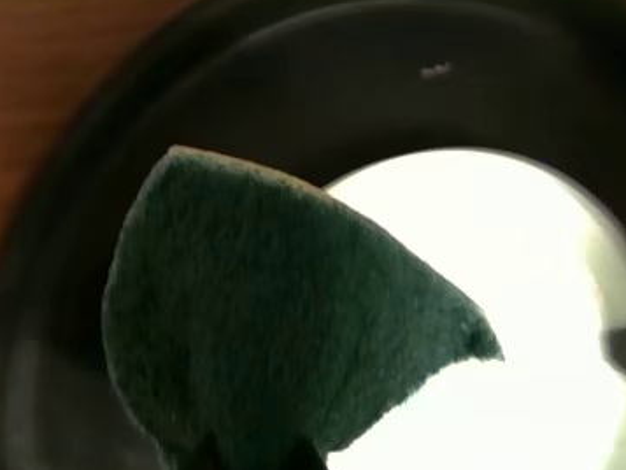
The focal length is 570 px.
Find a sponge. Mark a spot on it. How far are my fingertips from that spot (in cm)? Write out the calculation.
Where the fingertips would meet: pixel (247, 464), depth ≈ 9.5 cm
Sponge: pixel (267, 314), depth ≈ 10.0 cm
Ahead = object depth - fingertip depth = 10.0 - 9.5 = 0.5 cm
Right of the fingertips ≈ 0.3 cm
Down from the fingertips ≈ -2.5 cm
Distance = √(ahead² + right² + down²) = √(0.5² + 0.3² + (-2.5)²) = 2.6 cm
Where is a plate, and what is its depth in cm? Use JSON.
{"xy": [530, 421], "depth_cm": 23.4}
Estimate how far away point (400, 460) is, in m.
0.22
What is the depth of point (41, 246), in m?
0.19
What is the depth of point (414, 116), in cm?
22.2
